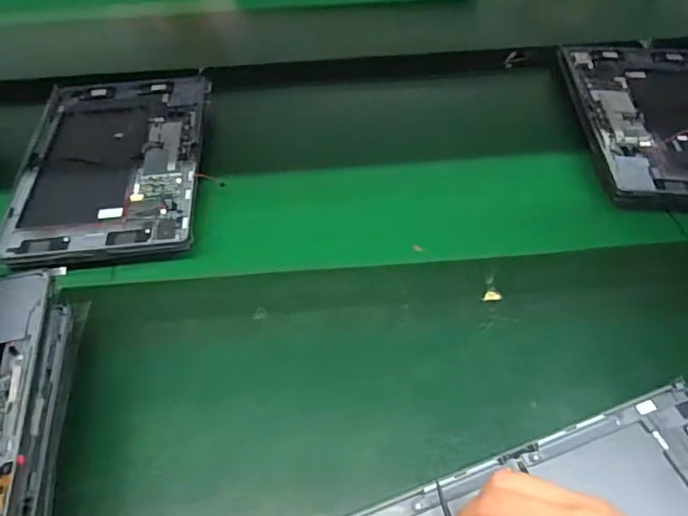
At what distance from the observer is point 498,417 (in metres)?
0.367

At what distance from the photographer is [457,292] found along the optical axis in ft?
1.402

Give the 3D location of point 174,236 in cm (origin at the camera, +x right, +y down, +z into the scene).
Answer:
(-14.3, -1.9, 44.0)

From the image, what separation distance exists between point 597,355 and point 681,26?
107.6 cm

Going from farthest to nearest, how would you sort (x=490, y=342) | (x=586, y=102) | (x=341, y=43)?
(x=341, y=43), (x=586, y=102), (x=490, y=342)

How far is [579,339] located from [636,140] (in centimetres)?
22.6

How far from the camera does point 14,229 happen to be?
45.1 cm

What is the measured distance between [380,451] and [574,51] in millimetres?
514

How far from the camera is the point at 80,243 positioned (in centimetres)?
43.5

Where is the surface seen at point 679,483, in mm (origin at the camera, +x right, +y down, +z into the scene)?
(203, 136, 329)

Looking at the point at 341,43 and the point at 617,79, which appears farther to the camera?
the point at 341,43

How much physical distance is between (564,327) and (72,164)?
1.641 feet

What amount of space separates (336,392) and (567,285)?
214 mm

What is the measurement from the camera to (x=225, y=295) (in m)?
0.413

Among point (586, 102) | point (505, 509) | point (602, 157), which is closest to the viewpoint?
point (505, 509)

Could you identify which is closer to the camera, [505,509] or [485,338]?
[505,509]

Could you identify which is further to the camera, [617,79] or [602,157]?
[617,79]

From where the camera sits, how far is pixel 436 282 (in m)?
0.434

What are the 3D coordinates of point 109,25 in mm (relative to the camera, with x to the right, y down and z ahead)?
(-537, -534, 1178)

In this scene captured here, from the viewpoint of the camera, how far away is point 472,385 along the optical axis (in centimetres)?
38.2

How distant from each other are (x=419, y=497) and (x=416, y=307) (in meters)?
0.143

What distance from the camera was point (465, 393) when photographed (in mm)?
379

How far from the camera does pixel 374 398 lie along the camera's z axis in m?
0.385
